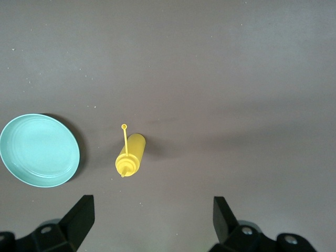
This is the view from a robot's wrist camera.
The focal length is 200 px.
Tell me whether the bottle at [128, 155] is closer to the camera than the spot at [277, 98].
yep
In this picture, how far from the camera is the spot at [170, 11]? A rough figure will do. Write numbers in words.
eighteen inches
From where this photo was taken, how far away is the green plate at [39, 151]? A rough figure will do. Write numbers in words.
twenty-one inches
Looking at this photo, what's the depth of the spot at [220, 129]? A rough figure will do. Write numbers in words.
twenty-one inches
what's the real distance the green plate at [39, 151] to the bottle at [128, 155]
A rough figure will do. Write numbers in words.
twelve inches
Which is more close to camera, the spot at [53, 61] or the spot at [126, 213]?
the spot at [53, 61]
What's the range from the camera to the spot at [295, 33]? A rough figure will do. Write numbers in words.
nineteen inches
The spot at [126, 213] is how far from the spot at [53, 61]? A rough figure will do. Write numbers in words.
eighteen inches
